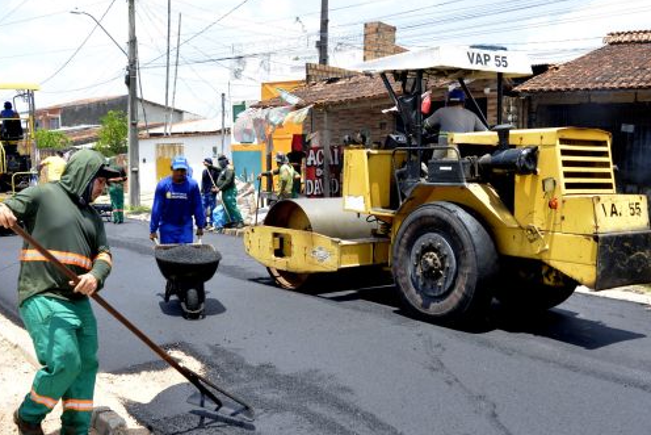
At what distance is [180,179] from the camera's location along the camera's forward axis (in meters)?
7.67

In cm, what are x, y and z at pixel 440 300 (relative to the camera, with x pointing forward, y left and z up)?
(660, -102, -74)

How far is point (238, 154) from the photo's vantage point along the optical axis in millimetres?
28558

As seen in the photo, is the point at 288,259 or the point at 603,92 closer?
the point at 288,259

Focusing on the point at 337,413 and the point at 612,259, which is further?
the point at 612,259

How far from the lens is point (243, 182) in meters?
27.6

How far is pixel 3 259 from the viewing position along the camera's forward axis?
1128 centimetres

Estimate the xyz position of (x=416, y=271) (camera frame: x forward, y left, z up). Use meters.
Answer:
(6.87, -0.84, -0.50)

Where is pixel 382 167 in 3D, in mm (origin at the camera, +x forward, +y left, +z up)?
(7798, -594, 519)

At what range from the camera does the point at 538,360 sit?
18.5 ft

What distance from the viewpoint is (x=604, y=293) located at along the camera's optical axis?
8.43 meters

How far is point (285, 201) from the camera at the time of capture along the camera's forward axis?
8.45 metres

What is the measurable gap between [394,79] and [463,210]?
1815 mm

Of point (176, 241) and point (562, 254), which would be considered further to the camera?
point (176, 241)

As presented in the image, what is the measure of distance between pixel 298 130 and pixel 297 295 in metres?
17.2

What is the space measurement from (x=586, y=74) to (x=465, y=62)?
28.7 ft

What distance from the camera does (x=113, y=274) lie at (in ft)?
31.3

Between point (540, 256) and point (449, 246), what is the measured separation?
2.55 ft

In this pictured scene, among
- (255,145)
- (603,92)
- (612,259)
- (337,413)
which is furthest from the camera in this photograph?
(255,145)

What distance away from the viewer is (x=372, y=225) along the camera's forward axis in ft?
27.0

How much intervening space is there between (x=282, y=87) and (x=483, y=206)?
2244 centimetres

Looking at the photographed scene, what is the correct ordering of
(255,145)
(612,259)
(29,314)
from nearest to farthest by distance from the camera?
(29,314) < (612,259) < (255,145)

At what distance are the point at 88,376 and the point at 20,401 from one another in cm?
100
